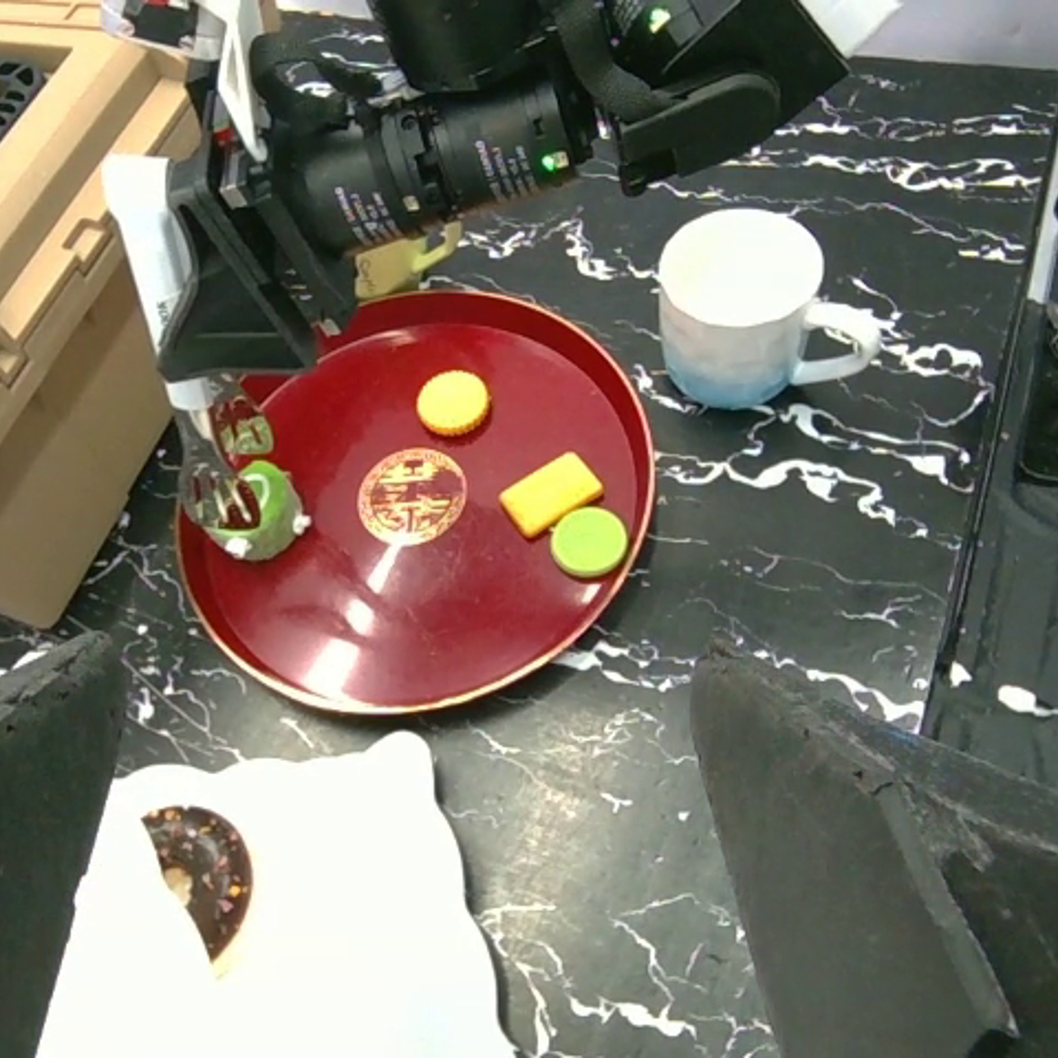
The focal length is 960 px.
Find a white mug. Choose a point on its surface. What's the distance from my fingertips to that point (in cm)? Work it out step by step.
Where the fingertips would meet: at (403, 652), depth ≈ 14.9 cm
White mug: at (743, 309), depth ≈ 52.6 cm
Forward = object depth - fingertip depth = 52.6 - 14.9 = 37.7 cm
Right of the fingertips ≈ 18.2 cm
Down from the fingertips ≈ -14.4 cm
Straight-line distance = sqrt(forward^2 + right^2 + down^2) = sqrt(37.7^2 + 18.2^2 + (-14.4)^2) = 44.3 cm
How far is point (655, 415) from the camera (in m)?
0.606
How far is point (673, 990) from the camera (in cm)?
45.2
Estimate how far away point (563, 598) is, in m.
0.556
